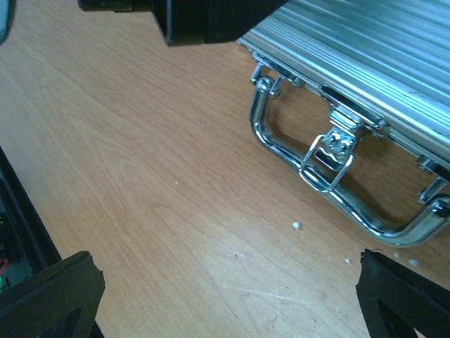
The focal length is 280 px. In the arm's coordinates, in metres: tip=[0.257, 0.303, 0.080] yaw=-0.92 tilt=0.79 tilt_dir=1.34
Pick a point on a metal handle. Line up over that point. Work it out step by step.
Metal handle: at (432, 220)
Going straight down, the gripper lands at: (297, 244)
Gap right in the image ≈ 0.061 m
Gap up in the image ≈ 0.015 m
Image right, in the arm's axes = (cos(yaw), sin(yaw)) = (cos(-0.92), sin(-0.92)) = (0.606, -0.796)
Image up, in the arm's axes = (-sin(yaw), cos(yaw)) = (0.796, 0.606)
Move = gap right × image right + gap up × image up = 0.061 × (0.606, -0.796) + 0.015 × (0.796, 0.606) = (0.049, -0.039) m
Goal = tip + move = (0.257, 0.303) + (0.049, -0.039) = (0.306, 0.264) m
Length of the move = √(0.049² + (-0.039)²) = 0.063 m
Lined up before moving (within 0.02 m)? 0.063 ≥ 0.02, so no
